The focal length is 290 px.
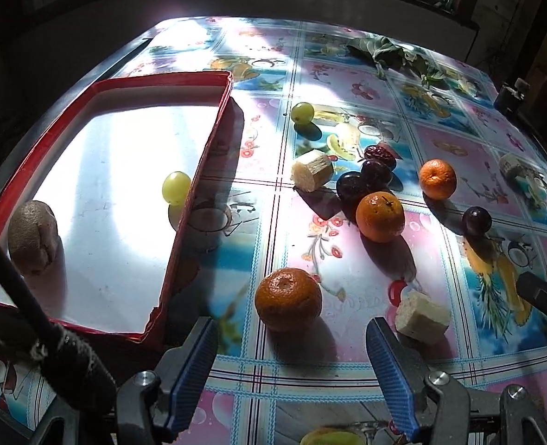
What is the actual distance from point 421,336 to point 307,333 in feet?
0.230

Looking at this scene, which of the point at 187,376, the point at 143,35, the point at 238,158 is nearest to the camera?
the point at 187,376

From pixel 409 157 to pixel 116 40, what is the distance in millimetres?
1463

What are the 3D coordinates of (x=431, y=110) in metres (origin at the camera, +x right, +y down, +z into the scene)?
(0.224, -0.168, 0.346)

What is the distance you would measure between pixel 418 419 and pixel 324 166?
7.34 inches

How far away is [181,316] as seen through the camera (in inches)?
6.33

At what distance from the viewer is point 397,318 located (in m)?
0.161

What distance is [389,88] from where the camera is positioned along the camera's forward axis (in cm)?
36.9

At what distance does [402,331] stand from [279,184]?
144 mm

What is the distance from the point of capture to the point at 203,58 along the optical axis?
0.398m

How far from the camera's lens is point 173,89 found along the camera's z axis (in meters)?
0.307

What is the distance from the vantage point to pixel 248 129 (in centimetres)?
27.5

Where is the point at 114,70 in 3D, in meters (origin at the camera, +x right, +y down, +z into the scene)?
(-0.274, -0.265, 0.386)

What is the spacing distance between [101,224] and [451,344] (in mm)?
270

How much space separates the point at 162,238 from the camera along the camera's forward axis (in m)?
0.191

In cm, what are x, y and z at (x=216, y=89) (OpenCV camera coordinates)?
(-6.8, -15.7, 30.6)

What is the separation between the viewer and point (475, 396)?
0.060 m

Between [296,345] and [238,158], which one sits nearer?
[296,345]

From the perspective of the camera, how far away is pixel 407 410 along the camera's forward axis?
6.1 centimetres

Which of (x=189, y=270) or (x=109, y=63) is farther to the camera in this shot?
(x=109, y=63)

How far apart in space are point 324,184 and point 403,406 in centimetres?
19.0

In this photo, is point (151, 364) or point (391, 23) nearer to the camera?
point (151, 364)

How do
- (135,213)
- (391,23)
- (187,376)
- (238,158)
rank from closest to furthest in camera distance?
(187,376), (135,213), (238,158), (391,23)
